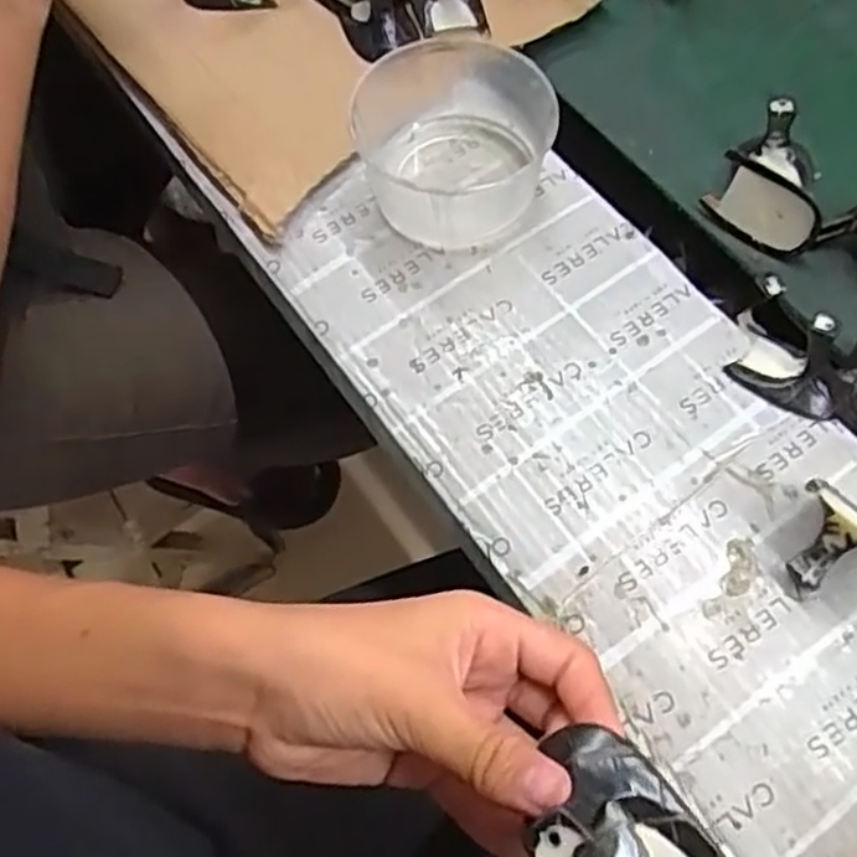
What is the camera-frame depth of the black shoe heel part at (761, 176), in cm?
53.8
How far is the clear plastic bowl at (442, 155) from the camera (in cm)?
52.3
